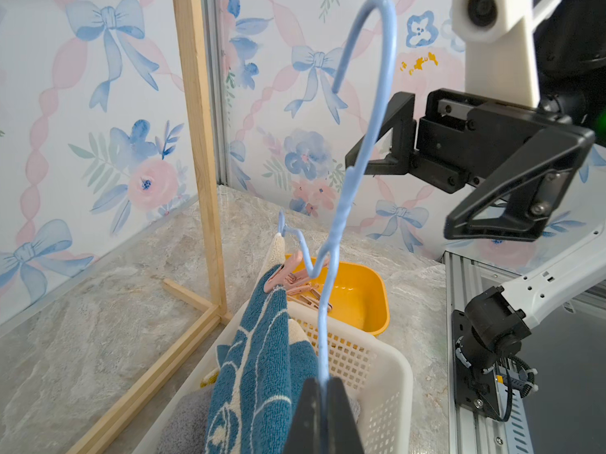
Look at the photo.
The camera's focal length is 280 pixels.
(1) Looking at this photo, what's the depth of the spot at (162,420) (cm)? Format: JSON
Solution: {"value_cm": 30.0}
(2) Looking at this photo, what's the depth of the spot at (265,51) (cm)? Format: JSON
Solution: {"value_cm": 70.3}
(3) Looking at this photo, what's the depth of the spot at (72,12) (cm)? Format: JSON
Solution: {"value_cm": 47.8}
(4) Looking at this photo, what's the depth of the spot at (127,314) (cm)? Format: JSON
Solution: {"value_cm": 51.9}
